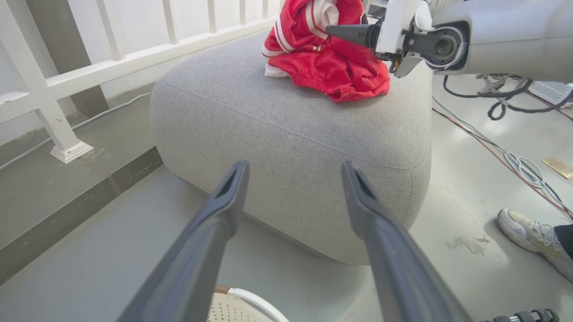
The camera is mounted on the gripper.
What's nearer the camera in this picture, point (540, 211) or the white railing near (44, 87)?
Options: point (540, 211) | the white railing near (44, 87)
the white railing near (44, 87)
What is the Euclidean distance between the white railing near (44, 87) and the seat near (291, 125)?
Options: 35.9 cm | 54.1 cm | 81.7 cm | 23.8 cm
54.1 cm
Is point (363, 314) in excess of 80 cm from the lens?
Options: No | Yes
No
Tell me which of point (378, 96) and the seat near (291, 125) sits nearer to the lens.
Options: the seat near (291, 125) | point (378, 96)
the seat near (291, 125)
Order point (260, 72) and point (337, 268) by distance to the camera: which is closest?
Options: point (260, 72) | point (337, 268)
point (260, 72)
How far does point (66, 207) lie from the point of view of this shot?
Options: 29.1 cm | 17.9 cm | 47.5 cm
47.5 cm
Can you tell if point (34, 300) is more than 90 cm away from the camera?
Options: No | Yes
No
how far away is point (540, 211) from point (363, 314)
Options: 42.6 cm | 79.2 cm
79.2 cm
